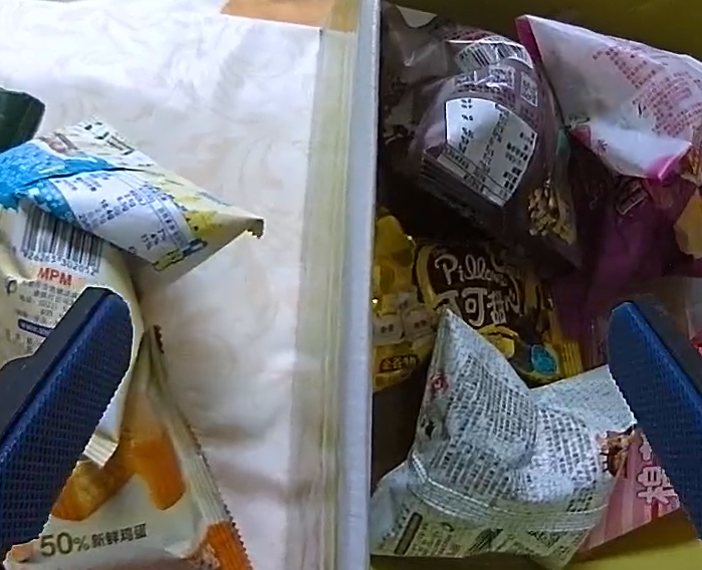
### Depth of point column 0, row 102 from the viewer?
24.6 cm

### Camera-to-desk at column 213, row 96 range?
29.1 cm

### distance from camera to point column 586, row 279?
27.7 cm

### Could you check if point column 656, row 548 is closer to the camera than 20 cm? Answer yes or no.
No

